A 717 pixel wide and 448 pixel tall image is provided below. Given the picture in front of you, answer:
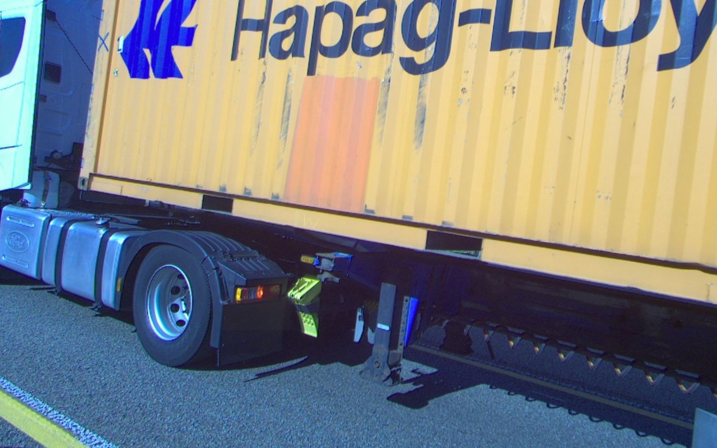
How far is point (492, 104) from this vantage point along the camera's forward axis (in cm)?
292

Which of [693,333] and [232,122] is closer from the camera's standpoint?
[693,333]

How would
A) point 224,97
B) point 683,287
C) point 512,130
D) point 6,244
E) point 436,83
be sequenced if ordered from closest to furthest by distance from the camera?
point 683,287
point 512,130
point 436,83
point 224,97
point 6,244

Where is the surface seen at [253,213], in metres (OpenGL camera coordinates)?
(-0.78, 0.08, -4.05)

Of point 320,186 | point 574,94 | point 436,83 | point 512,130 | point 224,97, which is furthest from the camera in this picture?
point 224,97

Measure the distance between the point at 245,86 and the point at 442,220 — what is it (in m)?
1.94

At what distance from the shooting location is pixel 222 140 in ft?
13.9

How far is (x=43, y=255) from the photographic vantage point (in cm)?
557

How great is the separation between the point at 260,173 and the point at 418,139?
1310 millimetres

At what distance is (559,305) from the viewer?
3597mm

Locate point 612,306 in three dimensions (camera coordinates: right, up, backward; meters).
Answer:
(1.70, -0.54, -3.41)

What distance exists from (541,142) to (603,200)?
445 millimetres

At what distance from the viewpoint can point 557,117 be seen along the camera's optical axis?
8.88 feet

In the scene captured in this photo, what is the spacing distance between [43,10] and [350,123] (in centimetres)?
435

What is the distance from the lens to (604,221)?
2.56 metres

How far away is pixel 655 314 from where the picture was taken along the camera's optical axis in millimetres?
3238

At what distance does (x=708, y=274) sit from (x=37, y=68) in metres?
6.44

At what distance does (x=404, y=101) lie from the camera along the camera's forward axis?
10.7 ft

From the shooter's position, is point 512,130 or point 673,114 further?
point 512,130

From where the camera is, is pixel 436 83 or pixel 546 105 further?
pixel 436 83

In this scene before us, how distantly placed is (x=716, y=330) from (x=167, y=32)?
15.4 feet

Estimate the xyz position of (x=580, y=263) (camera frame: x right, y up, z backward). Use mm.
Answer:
(1145, -194, -2628)

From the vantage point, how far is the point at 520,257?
2815 mm
